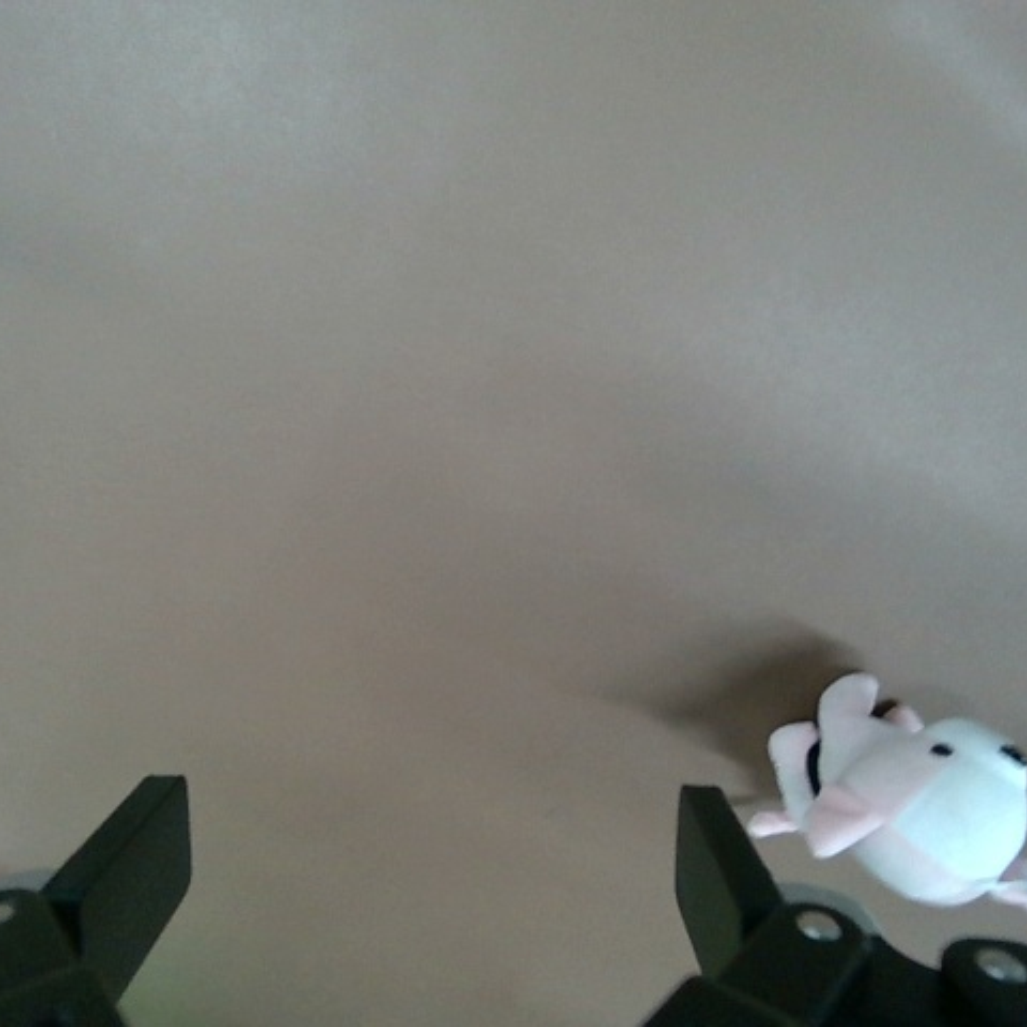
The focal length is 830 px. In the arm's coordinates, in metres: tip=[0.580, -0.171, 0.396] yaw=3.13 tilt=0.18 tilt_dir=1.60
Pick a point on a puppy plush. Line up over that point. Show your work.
Puppy plush: at (908, 809)
Where the gripper would land: (463, 460)
Offset right in the picture ≈ 0.246 m
Offset up in the picture ≈ -0.179 m
Picture right, in the arm's axes = (cos(yaw), sin(yaw)) = (cos(3.13), sin(3.13)) = (-1.000, 0.012)
Picture up, in the arm's axes = (-sin(yaw), cos(yaw)) = (-0.012, -1.000)
Move = offset right * picture right + offset up * picture up = 0.246 * (-1.000, 0.012) + (-0.179) * (-0.012, -1.000) = (-0.244, 0.182) m
Target = tip + move = (0.580, -0.171) + (-0.244, 0.182) = (0.336, 0.011) m
Length of the move = sqrt((-0.244)^2 + 0.182^2) = 0.304 m
Already lined up (within 0.02 m)? 0.304 >= 0.02, so no
